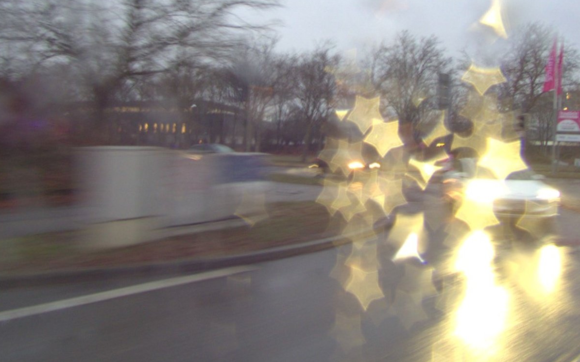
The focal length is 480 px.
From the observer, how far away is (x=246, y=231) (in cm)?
803

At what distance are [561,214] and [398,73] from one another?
53835 millimetres

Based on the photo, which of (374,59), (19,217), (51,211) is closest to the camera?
(19,217)

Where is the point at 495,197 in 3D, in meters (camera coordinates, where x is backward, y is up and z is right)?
(-10.97, -0.35, 4.61)

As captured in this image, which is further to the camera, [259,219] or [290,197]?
[290,197]

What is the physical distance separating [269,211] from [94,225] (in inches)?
164

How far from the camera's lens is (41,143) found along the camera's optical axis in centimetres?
1300

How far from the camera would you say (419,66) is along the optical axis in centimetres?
6957

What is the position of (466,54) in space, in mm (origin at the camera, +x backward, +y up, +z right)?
(-39230, 9926, 14331)

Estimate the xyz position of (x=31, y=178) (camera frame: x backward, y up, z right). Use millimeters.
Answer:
(-10885, 44, -5915)

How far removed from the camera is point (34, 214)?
9221mm

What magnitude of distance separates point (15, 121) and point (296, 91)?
33.3m

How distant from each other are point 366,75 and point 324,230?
47.3 m

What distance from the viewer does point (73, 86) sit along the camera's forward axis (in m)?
19.3

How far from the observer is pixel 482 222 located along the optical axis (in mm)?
10896

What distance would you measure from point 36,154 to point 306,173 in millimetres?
13744

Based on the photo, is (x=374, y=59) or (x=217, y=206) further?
(x=374, y=59)

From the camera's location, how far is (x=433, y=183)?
21.8 m

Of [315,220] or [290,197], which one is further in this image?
[290,197]

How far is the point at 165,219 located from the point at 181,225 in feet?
1.12

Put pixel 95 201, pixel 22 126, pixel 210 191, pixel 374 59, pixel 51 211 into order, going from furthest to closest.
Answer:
1. pixel 374 59
2. pixel 22 126
3. pixel 51 211
4. pixel 210 191
5. pixel 95 201

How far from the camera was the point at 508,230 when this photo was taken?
422 inches

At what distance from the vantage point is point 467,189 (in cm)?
1209
